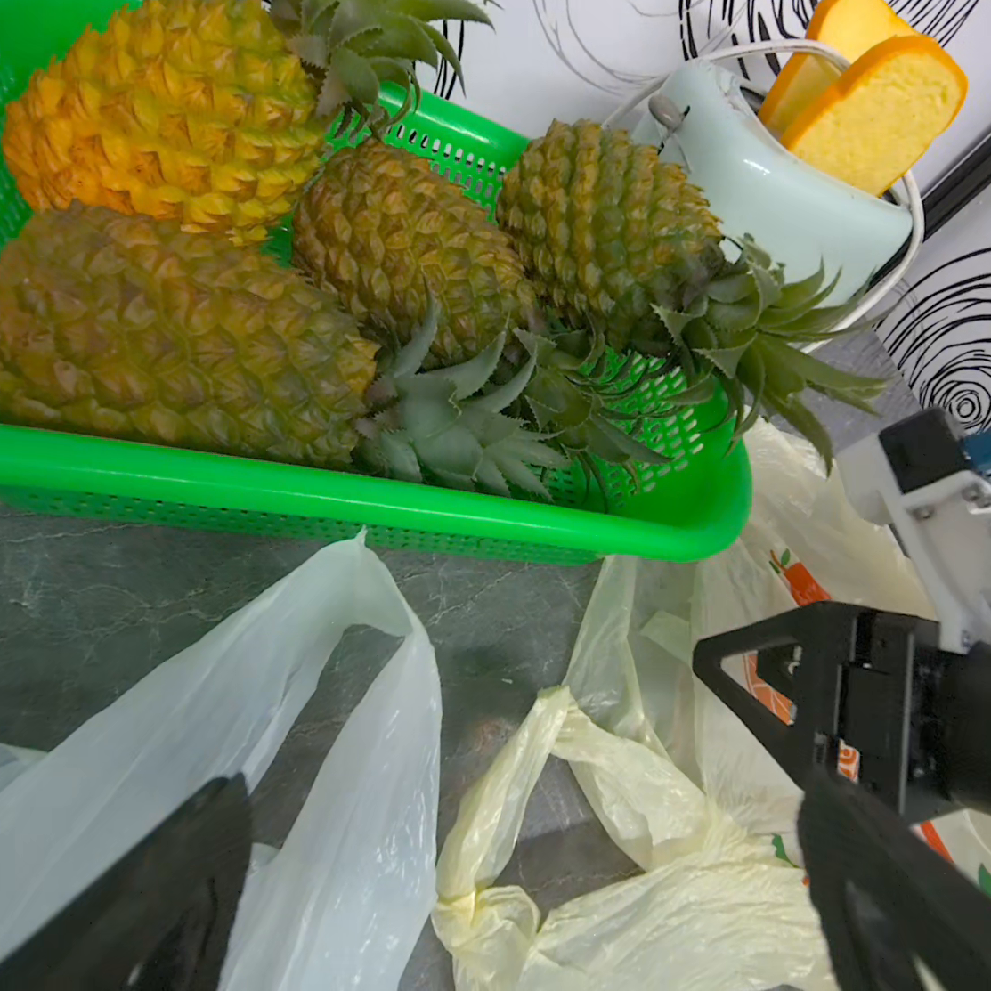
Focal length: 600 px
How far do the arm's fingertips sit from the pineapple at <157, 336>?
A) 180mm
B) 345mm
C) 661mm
A) 180mm
